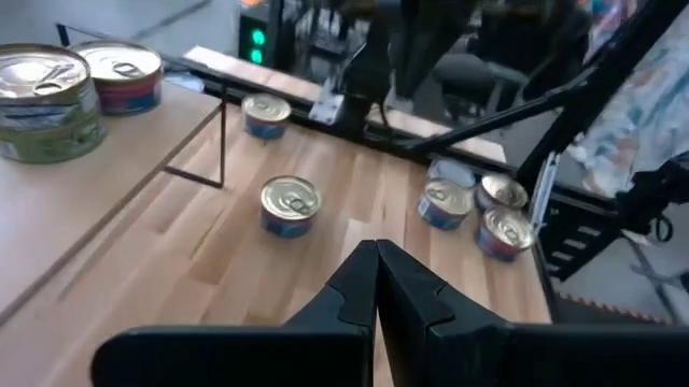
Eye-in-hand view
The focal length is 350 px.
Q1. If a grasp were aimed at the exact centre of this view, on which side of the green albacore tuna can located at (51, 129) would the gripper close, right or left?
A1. right

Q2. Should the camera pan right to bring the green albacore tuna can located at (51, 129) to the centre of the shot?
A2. no

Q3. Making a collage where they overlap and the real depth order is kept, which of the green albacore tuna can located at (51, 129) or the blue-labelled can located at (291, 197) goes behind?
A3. the blue-labelled can

